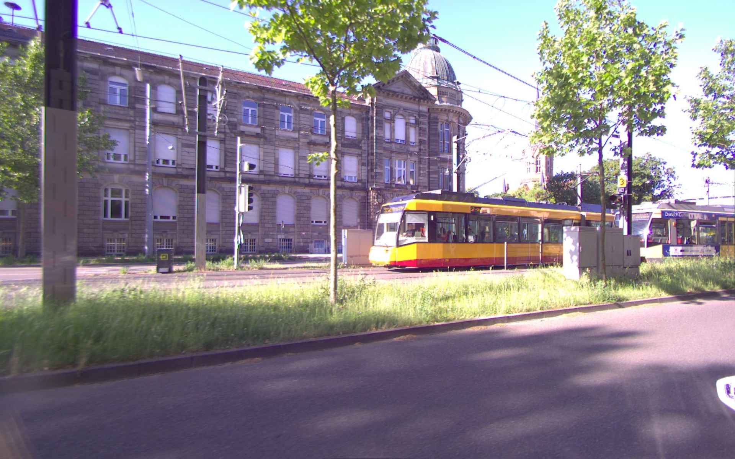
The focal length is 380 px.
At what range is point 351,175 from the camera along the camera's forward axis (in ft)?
134

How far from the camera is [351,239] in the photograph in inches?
707

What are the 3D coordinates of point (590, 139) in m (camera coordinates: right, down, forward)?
(6.36, -2.57, 10.86)

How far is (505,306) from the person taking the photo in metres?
7.02

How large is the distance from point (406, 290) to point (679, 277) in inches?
323

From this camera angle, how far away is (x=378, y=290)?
7846mm

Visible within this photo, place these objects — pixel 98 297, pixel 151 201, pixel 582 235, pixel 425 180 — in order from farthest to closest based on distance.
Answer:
pixel 425 180
pixel 151 201
pixel 582 235
pixel 98 297

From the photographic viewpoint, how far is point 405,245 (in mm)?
15621

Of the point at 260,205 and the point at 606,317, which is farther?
the point at 260,205

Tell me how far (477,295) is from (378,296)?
2038 millimetres

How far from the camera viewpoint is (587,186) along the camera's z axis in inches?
2532

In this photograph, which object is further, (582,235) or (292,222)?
(292,222)

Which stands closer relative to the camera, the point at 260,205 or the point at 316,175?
the point at 260,205

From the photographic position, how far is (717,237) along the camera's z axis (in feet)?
69.0

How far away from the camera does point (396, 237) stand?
633 inches

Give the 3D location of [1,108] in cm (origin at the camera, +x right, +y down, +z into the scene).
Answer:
(-2135, -688, 2181)

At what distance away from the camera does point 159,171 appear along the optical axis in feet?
104

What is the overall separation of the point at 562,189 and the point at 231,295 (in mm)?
66817

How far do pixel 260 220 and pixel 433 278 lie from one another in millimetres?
28683

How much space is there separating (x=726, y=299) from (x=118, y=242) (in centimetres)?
3637

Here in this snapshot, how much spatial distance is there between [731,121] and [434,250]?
12.3 metres

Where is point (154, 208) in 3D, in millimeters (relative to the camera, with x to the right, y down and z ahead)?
(-18348, -1958, 32121)

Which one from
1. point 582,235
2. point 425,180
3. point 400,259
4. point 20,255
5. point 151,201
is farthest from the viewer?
point 425,180
